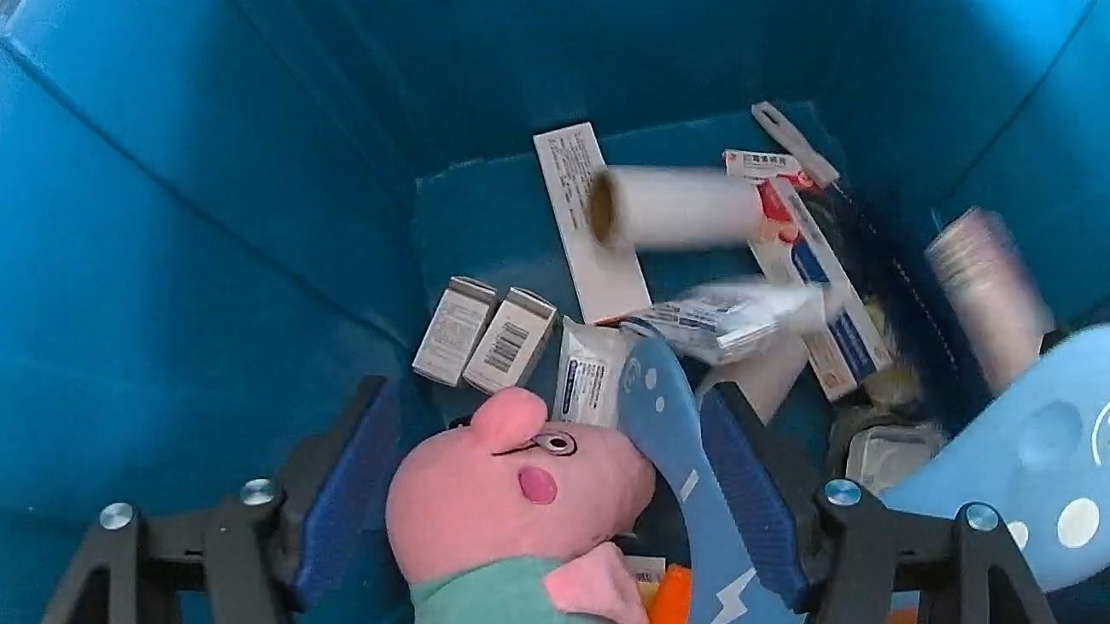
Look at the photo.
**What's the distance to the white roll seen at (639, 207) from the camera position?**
Estimated at 29.4 centimetres.

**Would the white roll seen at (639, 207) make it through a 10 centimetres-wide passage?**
yes

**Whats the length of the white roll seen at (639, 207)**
Estimated 10.8 centimetres.

